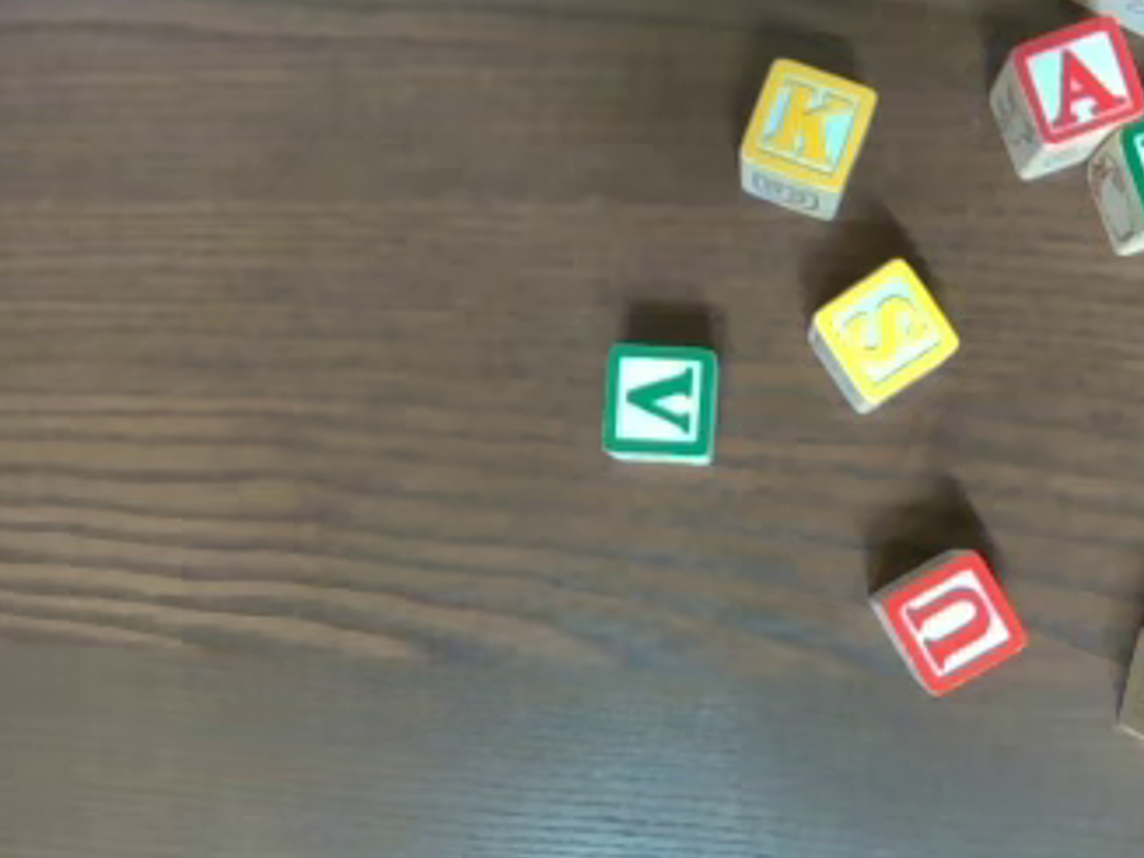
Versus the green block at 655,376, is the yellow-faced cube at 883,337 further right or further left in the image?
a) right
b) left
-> a
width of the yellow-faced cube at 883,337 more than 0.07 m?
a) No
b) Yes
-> a
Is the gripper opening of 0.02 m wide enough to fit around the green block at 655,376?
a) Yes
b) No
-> b
